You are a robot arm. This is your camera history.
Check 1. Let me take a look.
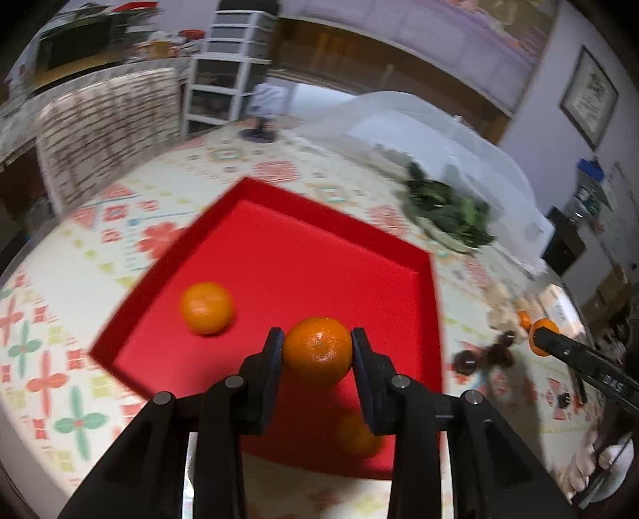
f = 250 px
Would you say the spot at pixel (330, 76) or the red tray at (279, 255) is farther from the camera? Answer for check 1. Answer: The spot at pixel (330, 76).
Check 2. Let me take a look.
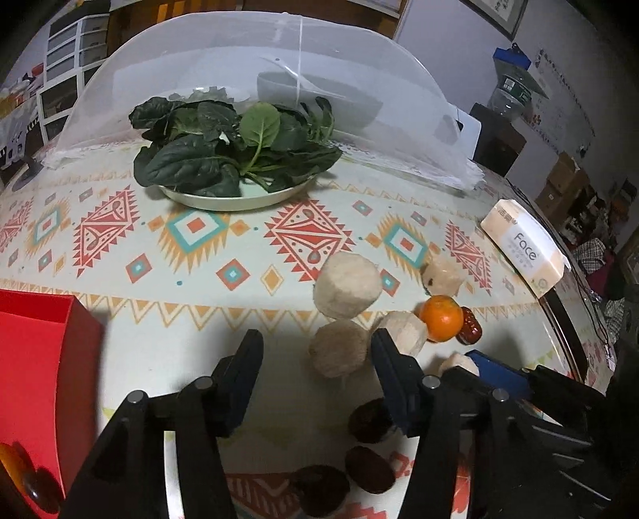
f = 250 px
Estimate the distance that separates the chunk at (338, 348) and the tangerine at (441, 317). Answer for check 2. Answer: 0.074 meters.
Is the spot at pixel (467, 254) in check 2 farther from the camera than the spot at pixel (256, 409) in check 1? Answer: Yep.
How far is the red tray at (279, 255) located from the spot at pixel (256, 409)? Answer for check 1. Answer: 0.176 meters.
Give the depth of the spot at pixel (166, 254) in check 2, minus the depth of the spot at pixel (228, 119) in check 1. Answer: -0.986 meters.
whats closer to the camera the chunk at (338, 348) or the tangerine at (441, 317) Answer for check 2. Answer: The chunk.
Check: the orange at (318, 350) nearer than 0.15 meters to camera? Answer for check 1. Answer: Yep.
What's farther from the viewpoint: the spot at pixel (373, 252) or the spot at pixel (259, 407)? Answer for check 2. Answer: The spot at pixel (373, 252).
